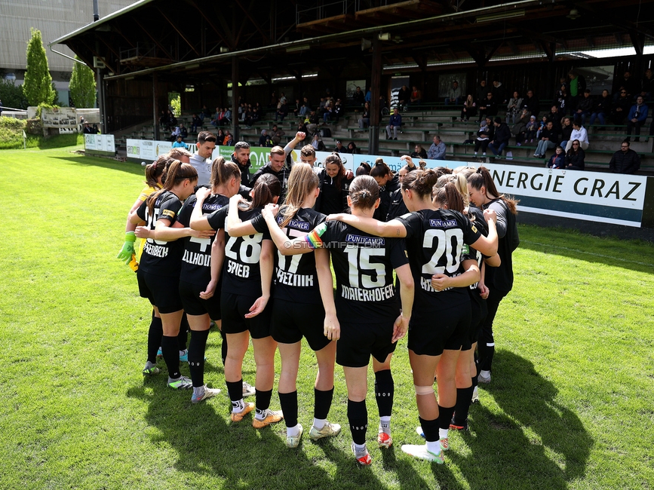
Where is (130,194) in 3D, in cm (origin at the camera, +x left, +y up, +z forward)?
(600, 154, 1478)

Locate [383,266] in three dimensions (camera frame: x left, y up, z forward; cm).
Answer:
(-36, -13, 301)

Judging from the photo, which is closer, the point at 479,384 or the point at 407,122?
the point at 479,384

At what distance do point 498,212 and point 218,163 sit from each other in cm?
222

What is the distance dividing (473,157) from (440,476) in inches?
525

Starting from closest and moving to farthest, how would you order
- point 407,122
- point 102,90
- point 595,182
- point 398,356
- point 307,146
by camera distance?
point 398,356 → point 307,146 → point 595,182 → point 407,122 → point 102,90

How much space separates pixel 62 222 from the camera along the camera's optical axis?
1090 cm

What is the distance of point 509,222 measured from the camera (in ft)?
12.5

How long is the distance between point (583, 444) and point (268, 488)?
2348 mm

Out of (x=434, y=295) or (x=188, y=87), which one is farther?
(x=188, y=87)

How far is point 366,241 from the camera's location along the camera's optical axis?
116 inches

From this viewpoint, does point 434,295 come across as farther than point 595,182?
No

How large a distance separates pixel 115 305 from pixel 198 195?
3160 millimetres

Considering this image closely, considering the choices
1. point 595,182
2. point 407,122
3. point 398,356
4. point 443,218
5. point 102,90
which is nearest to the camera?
point 443,218

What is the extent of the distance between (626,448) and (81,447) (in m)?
3.99

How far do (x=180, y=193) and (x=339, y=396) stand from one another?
7.32 ft

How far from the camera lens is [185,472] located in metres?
3.27

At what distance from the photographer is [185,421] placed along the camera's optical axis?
12.6 ft

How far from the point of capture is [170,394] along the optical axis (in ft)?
13.9

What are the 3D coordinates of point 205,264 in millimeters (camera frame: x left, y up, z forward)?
(951, -151, 3779)

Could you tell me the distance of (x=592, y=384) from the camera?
14.4 feet

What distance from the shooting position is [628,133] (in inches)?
525

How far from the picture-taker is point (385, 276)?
3056 millimetres
